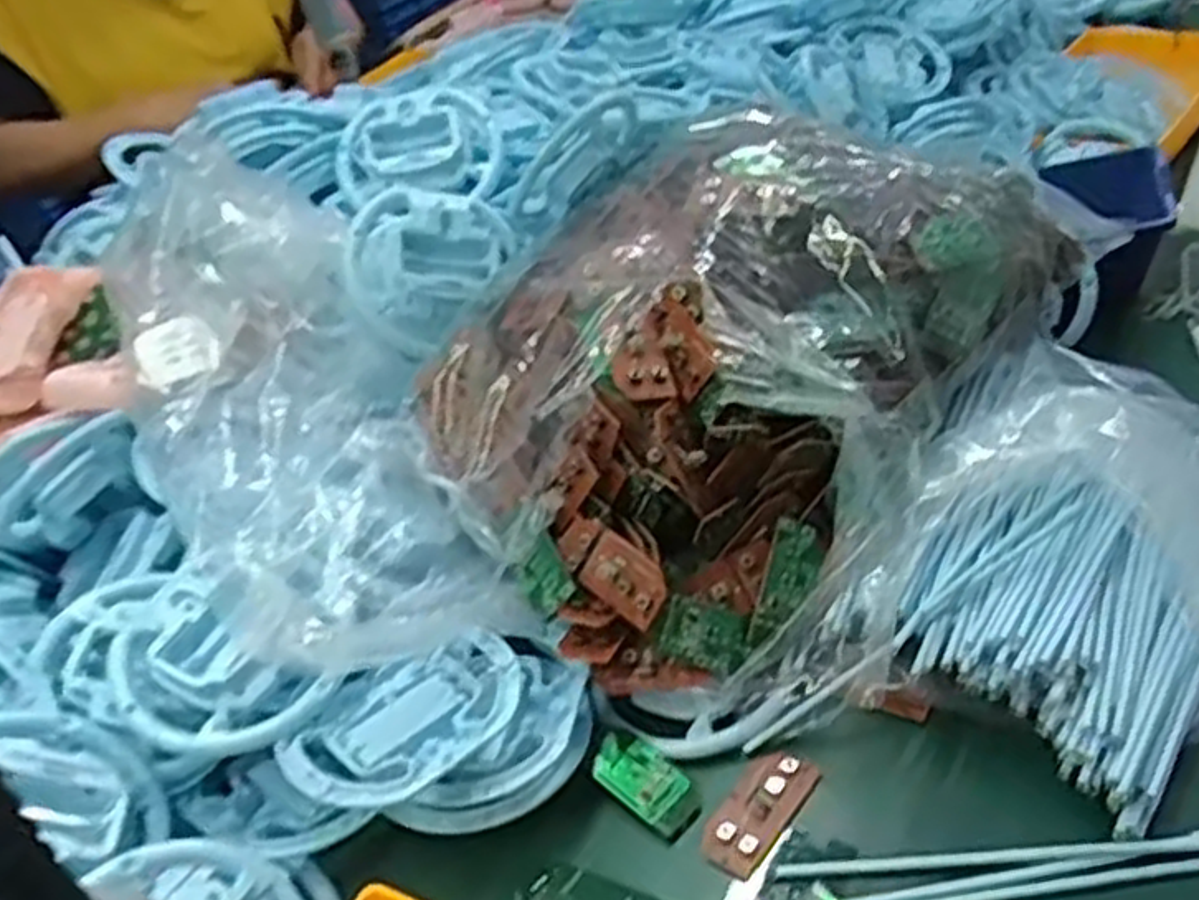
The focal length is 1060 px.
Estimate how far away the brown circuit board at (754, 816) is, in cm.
46.8
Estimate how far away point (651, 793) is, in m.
0.48
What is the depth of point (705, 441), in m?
0.51
